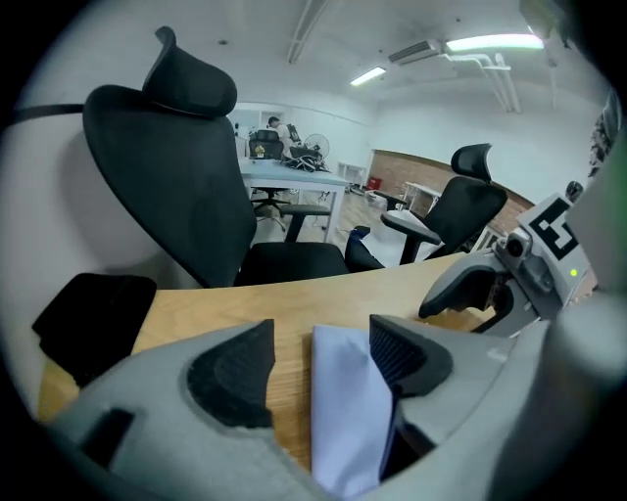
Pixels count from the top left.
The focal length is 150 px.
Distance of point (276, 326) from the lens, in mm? 118 mm
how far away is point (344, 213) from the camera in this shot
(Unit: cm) 261.0 cm
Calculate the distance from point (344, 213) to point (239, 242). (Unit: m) 2.362 m
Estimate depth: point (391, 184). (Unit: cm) 391.3 cm
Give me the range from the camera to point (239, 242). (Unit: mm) 435 mm
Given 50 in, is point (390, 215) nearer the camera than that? yes
